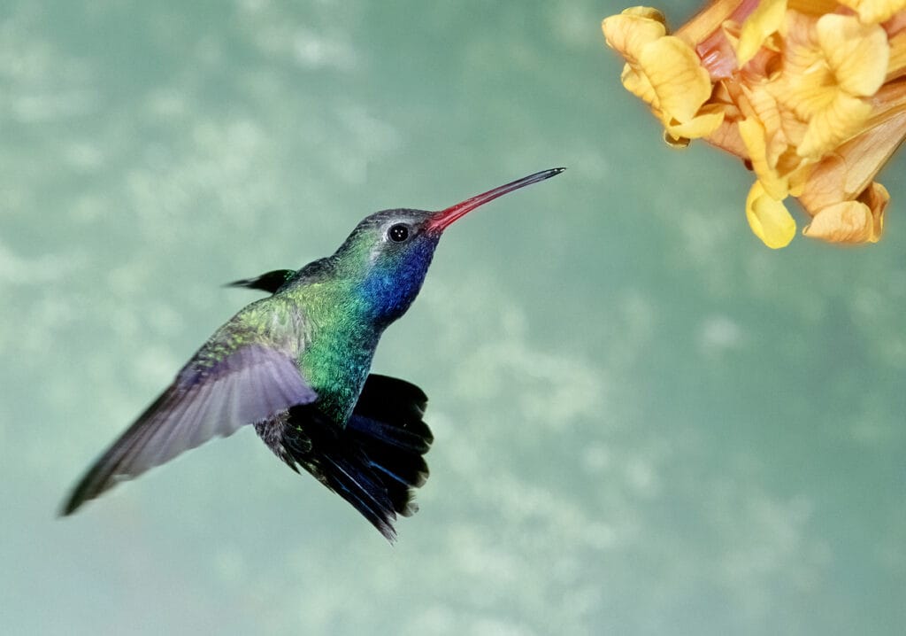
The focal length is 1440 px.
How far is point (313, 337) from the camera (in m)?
0.228
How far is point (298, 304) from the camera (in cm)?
23.0
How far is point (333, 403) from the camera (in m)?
0.228
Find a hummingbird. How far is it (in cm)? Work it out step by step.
Position in the image: (310, 371)
Edge pixels: (61, 513), (561, 172)
Apparent span = sqrt((561 - 61)^2 + (513 - 172)^2) = 605 px
Real span ≈ 9.5 cm
Distance from the camera = focal length * real span / apparent span = 1440 * 9.5 / 605 = 22.6 cm
